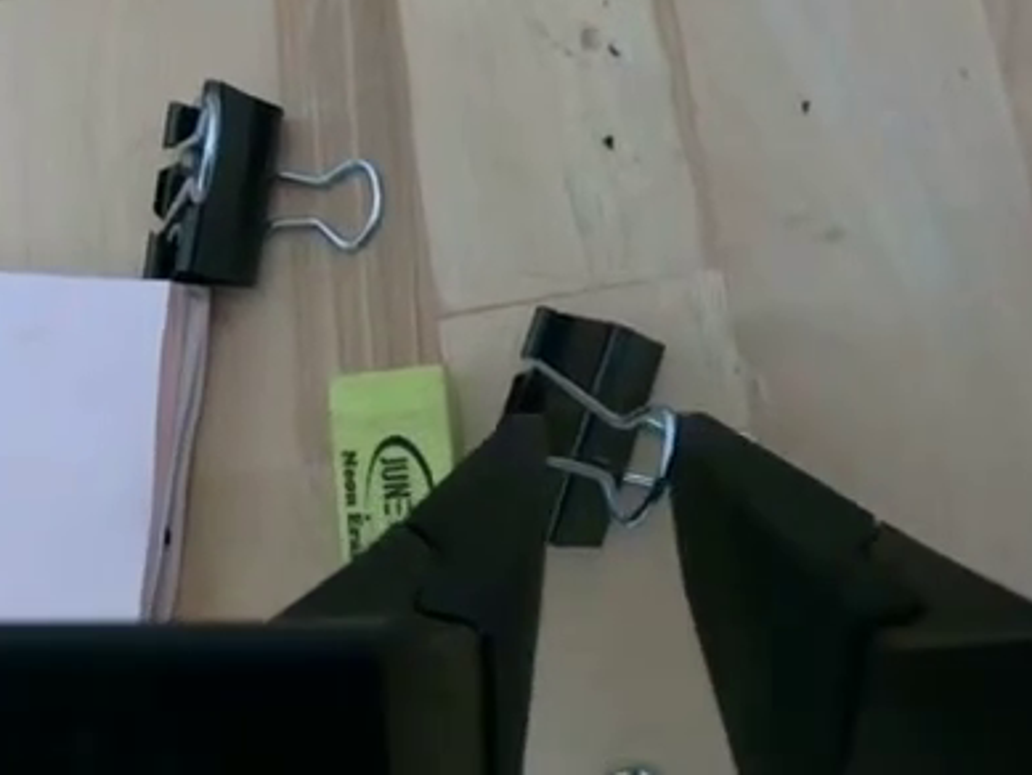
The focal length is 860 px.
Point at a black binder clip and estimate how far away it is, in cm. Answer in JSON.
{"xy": [218, 179], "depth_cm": 14.9}
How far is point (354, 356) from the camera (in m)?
0.152
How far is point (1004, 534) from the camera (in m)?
0.127
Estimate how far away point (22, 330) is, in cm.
15.9
